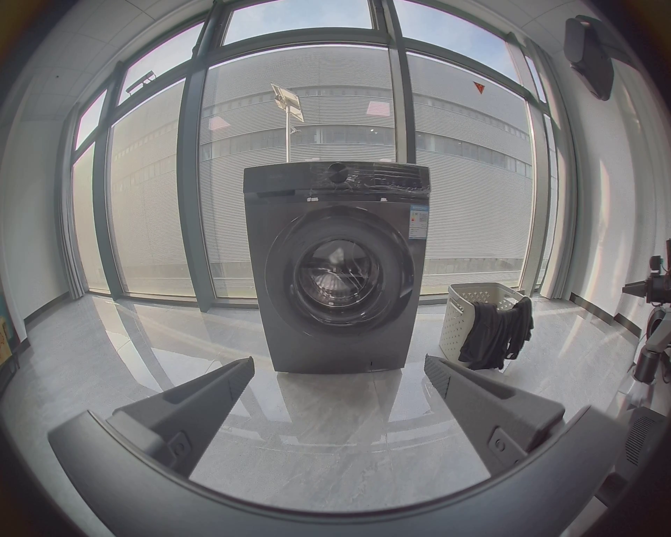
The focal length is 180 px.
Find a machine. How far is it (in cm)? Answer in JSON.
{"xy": [336, 234], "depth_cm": 54.8}
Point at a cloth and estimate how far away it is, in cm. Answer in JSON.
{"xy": [497, 336], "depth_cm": 57.5}
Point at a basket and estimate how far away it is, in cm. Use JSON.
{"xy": [460, 314], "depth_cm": 67.9}
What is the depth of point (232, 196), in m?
1.115
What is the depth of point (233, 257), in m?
1.246
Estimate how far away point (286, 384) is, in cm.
68.7
